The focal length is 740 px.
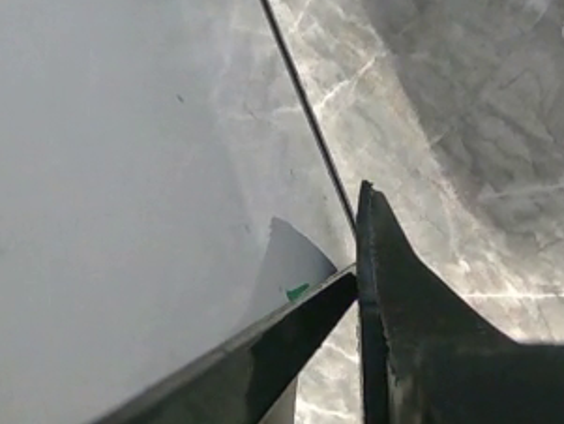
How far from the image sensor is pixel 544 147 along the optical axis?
0.581ft

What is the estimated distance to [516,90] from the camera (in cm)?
17.8

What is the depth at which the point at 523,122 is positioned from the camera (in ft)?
0.591

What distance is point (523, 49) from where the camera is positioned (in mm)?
172

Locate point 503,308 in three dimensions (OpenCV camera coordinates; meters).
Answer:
(0.064, 0.028, 0.212)

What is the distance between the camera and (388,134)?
229 millimetres

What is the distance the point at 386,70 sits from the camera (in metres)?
0.219

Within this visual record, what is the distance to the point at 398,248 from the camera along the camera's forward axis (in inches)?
4.61

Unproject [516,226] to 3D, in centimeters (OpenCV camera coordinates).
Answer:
(6.3, 0.4, 19.5)

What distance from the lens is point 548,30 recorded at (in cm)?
16.4

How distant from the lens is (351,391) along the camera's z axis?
0.308 meters
